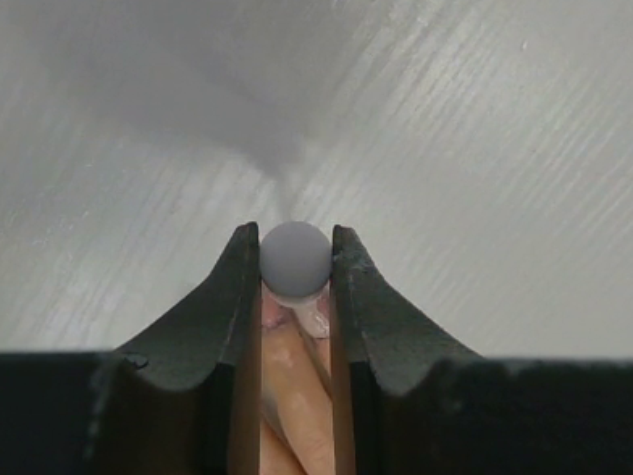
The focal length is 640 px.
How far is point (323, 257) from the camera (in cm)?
13.1
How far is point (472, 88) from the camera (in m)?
0.169
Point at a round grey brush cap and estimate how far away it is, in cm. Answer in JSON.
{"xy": [294, 249], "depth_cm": 13.1}
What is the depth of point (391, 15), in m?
0.159
